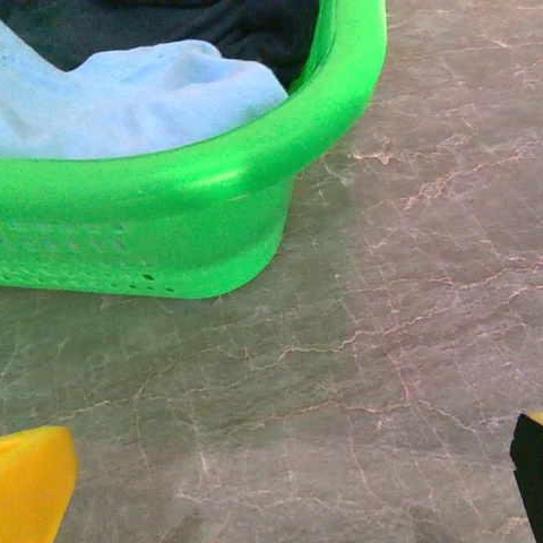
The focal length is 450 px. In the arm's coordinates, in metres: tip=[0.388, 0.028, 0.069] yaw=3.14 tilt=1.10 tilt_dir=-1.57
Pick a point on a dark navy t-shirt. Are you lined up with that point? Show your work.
Dark navy t-shirt: pixel (247, 23)
Where the gripper would land if lowered straight down: (297, 492)
Offset right in the image ≈ -0.024 m
Offset up in the image ≈ 0.236 m
Image right, in the arm's axes = (cos(yaw), sin(yaw)) = (cos(3.14), sin(3.14)) = (-1.000, 0.002)
Image up, in the arm's axes = (-sin(yaw), cos(yaw)) = (-0.002, -1.000)
Move = offset right × image right + offset up × image up = -0.024 × (-1.000, 0.002) + 0.236 × (-0.002, -1.000) = (0.024, -0.236) m
Target = tip + move = (0.388, 0.028) + (0.024, -0.236) = (0.412, -0.208) m
Distance to move = √(0.024² + (-0.236)²) = 0.237 m
Lined up (within 0.02 m)? 0.237 ≥ 0.02, so no
